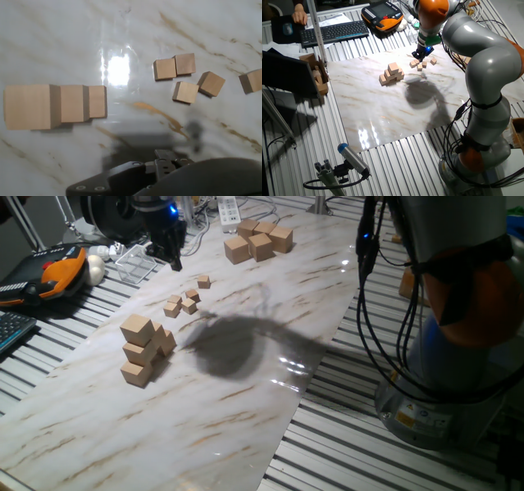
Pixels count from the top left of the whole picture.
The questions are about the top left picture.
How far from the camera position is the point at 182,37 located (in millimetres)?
419

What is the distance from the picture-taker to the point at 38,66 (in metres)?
0.407

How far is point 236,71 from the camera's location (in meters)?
0.423

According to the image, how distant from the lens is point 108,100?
1.354 ft

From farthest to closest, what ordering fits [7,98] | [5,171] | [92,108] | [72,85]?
[5,171], [92,108], [72,85], [7,98]

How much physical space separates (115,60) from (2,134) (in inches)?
8.87

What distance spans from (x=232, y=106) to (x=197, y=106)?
59 mm

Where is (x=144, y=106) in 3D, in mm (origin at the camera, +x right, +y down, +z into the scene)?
(22, 15, 416)

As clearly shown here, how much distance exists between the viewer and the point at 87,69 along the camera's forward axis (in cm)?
41.1

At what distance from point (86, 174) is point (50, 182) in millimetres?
61

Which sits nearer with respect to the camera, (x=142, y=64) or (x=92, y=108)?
(x=92, y=108)

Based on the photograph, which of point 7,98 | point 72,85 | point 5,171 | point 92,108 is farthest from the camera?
point 5,171

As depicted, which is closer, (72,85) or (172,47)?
(72,85)

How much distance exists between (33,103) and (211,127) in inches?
11.41

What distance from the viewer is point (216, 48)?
421mm

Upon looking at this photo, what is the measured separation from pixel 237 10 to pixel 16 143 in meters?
0.431

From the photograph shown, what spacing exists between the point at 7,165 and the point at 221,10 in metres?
0.441

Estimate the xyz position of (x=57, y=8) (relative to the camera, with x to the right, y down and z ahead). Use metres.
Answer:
(-0.122, -0.150, 0.409)

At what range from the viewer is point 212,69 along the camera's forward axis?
421 mm

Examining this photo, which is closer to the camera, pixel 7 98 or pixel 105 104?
pixel 7 98

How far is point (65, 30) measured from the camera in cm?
41.0

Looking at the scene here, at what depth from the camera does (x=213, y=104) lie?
1.383 ft

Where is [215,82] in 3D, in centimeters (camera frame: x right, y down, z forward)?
(13.1, -2.5, 39.0)
